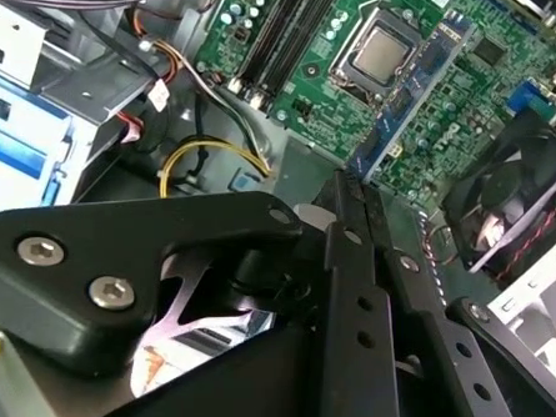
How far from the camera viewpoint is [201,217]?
104 millimetres

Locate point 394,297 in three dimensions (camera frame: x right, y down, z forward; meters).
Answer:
(0.027, 0.021, 0.113)

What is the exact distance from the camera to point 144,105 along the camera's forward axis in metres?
0.410

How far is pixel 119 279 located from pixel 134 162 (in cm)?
37.7

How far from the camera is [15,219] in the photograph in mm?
84

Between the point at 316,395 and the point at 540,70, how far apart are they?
1.233 feet

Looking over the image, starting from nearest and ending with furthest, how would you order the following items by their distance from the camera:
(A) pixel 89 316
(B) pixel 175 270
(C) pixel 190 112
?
(A) pixel 89 316, (B) pixel 175 270, (C) pixel 190 112

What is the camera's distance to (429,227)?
405 mm

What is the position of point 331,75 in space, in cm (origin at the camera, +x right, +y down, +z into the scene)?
(4.1, -10.2, 38.3)

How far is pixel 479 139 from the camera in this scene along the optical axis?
1.302 ft

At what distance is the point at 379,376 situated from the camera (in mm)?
78

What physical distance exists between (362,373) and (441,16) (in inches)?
13.40

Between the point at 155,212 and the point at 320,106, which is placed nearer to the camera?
the point at 155,212

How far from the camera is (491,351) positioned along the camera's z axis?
4.19 inches

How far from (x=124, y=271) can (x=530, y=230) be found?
0.253 m

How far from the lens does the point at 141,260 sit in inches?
3.41

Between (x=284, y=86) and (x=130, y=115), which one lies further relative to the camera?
(x=284, y=86)
